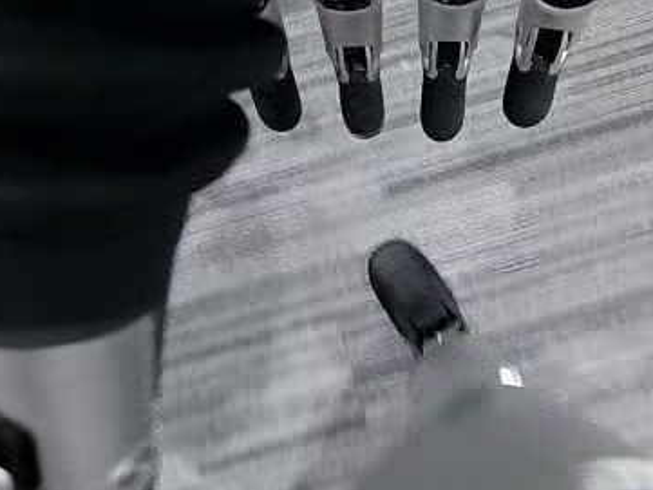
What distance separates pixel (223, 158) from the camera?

Approx. 6.9 cm.

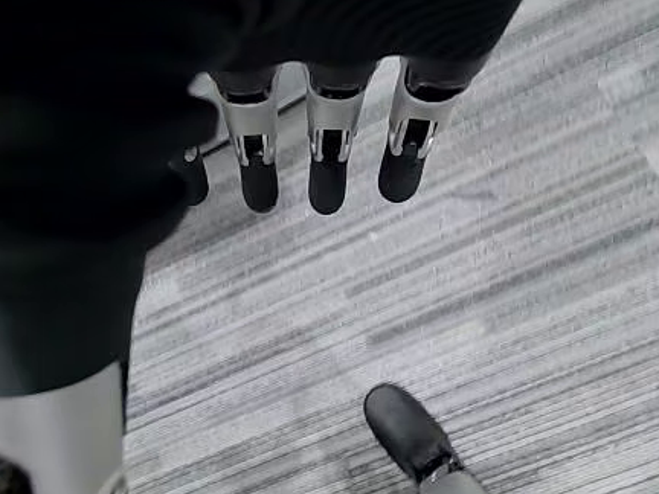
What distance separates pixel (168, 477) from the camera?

Approx. 54.2 cm.

